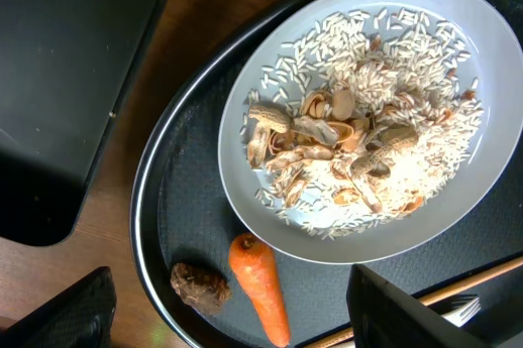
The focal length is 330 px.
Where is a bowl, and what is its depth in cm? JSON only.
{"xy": [449, 3], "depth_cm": 16.9}
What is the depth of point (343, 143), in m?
0.187
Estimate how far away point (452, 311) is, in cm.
29.0
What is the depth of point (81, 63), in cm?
18.8
